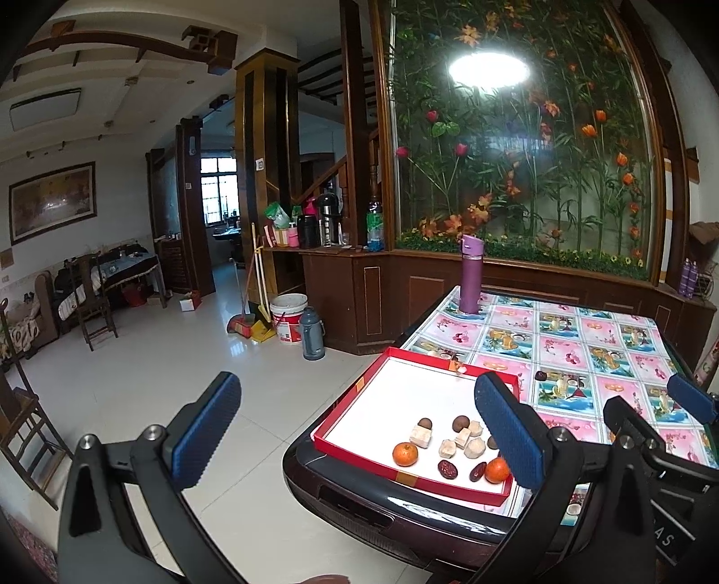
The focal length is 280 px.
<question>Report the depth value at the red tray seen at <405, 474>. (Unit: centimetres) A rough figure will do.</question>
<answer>27 centimeters.</answer>
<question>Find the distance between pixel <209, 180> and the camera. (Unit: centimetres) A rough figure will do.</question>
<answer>473 centimeters.</answer>
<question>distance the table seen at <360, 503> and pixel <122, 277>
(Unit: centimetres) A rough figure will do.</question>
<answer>354 centimeters.</answer>
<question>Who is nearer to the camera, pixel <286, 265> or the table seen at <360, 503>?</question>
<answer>The table seen at <360, 503>.</answer>
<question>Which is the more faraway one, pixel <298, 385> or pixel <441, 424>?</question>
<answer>Pixel <298, 385>.</answer>
